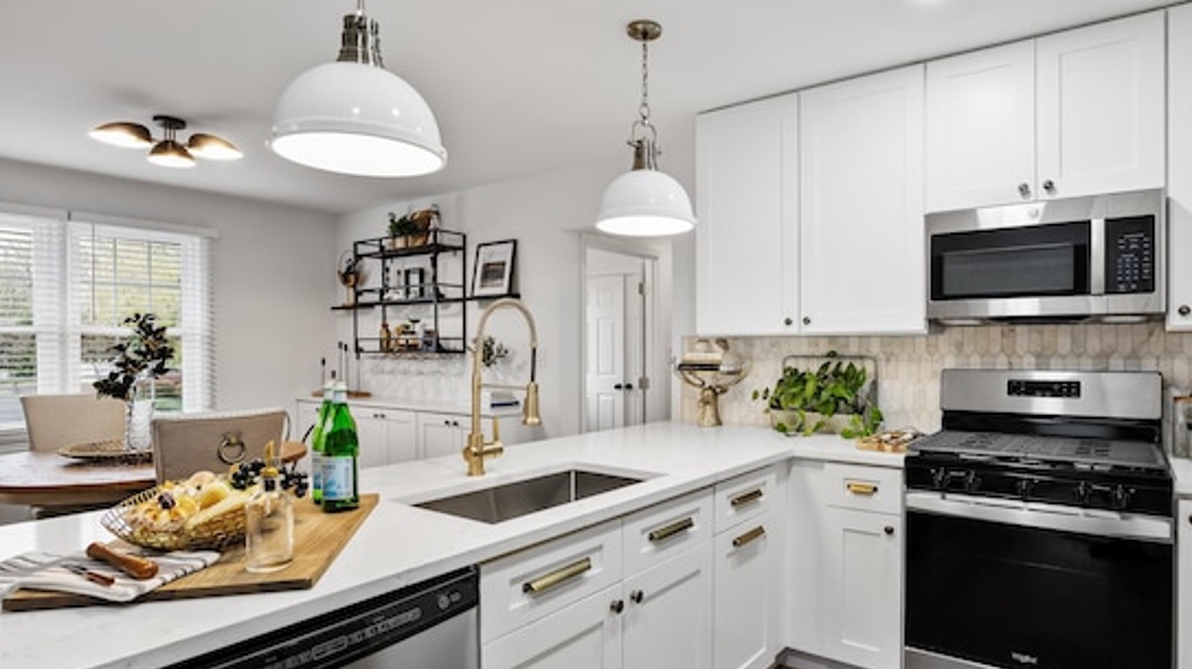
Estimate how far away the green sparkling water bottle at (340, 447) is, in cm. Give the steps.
Endpoints: (339, 382), (338, 512)
Physical size: about 29.4 cm
Size in the image = sqrt((339 - 338)^2 + (512 - 382)^2) = 130 px
Focal length: about 700 px
Depth = focal length * physical size / size in the image = 700 * 29.4 / 130 = 158.3 cm
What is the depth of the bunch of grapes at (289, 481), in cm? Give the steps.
Endpoints: (230, 472), (308, 481)
Physical size: about 15.0 cm
Size in the image = sqrt((308 - 230)^2 + (481 - 472)^2) = 79 px
Depth = focal length * physical size / size in the image = 700 * 15.0 / 79 = 132.9 cm
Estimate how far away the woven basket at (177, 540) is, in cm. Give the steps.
Endpoints: (102, 516), (244, 539)
Physical size: about 25.8 cm
Size in the image = sqrt((244 - 102)^2 + (539 - 516)^2) = 144 px
Depth = focal length * physical size / size in the image = 700 * 25.8 / 144 = 125.4 cm
